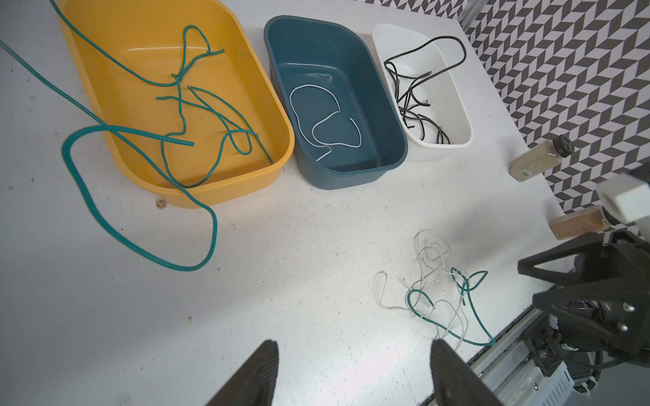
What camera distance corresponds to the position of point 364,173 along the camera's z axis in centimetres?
31.6

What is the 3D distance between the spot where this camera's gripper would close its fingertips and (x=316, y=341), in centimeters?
20.4

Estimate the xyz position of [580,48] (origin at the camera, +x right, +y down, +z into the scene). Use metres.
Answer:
(0.519, -0.374, 0.516)

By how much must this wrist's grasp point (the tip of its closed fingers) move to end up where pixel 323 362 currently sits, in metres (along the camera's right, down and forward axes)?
(-0.032, 0.106, 0.176)

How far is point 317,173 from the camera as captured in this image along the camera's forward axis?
0.991 feet

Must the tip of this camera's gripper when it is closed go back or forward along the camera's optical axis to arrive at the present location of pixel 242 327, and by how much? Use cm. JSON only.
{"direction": "forward", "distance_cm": 15.7}

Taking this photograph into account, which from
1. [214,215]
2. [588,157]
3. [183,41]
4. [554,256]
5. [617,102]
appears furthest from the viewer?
[588,157]

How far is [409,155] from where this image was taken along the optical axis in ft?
1.349

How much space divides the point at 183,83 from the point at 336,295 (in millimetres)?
347

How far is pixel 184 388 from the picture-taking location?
0.705 ft

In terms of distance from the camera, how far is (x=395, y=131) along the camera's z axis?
35.0 centimetres

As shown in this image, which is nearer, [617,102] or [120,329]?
[120,329]

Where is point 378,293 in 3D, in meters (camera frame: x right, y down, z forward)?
(0.041, 0.097, 0.330)

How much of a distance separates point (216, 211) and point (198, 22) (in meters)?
0.248

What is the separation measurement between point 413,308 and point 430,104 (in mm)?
397

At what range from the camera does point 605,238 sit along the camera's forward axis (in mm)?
227

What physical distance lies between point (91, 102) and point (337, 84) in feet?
1.093

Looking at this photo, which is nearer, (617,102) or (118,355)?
(118,355)

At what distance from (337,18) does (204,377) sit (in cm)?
63.9

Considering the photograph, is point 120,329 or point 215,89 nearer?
point 120,329

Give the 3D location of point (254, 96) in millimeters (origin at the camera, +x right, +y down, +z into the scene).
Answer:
(-136, -166, 321)

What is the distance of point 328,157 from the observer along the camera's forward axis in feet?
1.215

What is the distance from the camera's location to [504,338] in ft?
1.257

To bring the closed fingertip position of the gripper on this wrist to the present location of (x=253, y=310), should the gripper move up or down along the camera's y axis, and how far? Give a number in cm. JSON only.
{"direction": "down", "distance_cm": 4.5}

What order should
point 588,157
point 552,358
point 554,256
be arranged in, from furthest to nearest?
point 588,157 → point 552,358 → point 554,256

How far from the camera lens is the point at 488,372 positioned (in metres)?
0.349

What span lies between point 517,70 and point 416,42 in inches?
13.77
